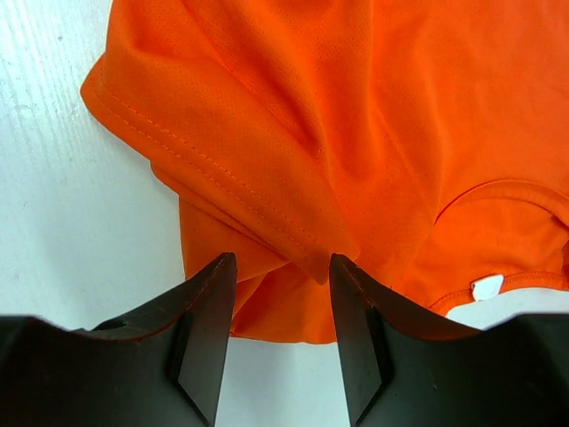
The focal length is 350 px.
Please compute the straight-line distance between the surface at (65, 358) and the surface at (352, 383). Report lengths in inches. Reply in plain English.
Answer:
As the crow flies, the surface at (65, 358) to the surface at (352, 383) is 3.2 in.
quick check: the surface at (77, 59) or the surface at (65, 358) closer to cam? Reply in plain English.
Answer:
Between the surface at (77, 59) and the surface at (65, 358), the one more in the foreground is the surface at (65, 358).
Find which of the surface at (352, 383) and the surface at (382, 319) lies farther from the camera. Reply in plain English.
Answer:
Of the surface at (352, 383) and the surface at (382, 319), the one farther from the camera is the surface at (352, 383).
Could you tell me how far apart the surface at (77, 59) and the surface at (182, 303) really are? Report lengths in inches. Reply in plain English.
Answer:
The vector from the surface at (77, 59) to the surface at (182, 303) has a length of 4.6 in.
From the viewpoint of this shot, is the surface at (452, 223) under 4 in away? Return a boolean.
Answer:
false
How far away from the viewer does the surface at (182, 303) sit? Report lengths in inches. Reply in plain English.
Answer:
The picture puts the surface at (182, 303) at a depth of 3.5 in.
